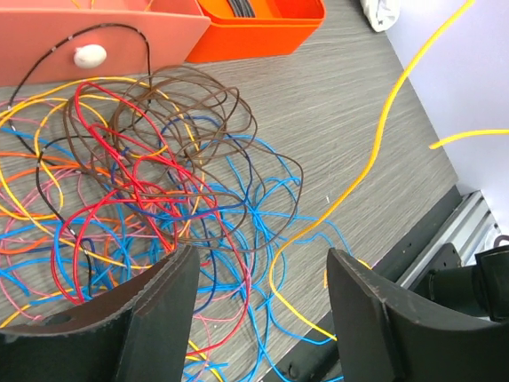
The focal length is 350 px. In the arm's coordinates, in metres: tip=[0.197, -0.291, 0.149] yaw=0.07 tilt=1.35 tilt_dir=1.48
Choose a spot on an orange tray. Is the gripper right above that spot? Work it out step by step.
Orange tray: at (23, 28)
Going straight down, the gripper lands at: (154, 303)
Gap right in the image ≈ -0.114 m
Gap up in the image ≈ 0.132 m
Image right, in the arm's axes = (cos(yaw), sin(yaw)) = (cos(0.07), sin(0.07)) = (0.998, 0.070)
Image up, in the arm's axes = (-sin(yaw), cos(yaw)) = (-0.070, 0.998)
Move = gap right * image right + gap up * image up = -0.114 * (0.998, 0.070) + 0.132 * (-0.070, 0.998) = (-0.123, 0.124) m
Goal = tip + move = (0.197, -0.291) + (-0.123, 0.124) = (0.074, -0.167) m
Distance to move = sqrt((-0.123)^2 + 0.124^2) = 0.175 m
Lined up (within 0.02 m)? 0.175 >= 0.02, so no
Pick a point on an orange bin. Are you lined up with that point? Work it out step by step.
Orange bin: at (282, 24)
Going straight down, the gripper lands at: (154, 303)
Gap right in the image ≈ 0.070 m
Gap up in the image ≈ 0.272 m
Image right, in the arm's axes = (cos(yaw), sin(yaw)) = (cos(0.07), sin(0.07)) = (0.998, 0.070)
Image up, in the arm's axes = (-sin(yaw), cos(yaw)) = (-0.070, 0.998)
Move = gap right * image right + gap up * image up = 0.070 * (0.998, 0.070) + 0.272 * (-0.070, 0.998) = (0.051, 0.276) m
Goal = tip + move = (0.197, -0.291) + (0.051, 0.276) = (0.248, -0.015) m
Distance to move = sqrt(0.051^2 + 0.276^2) = 0.281 m
Lined up (within 0.02 m)? 0.281 >= 0.02, so no
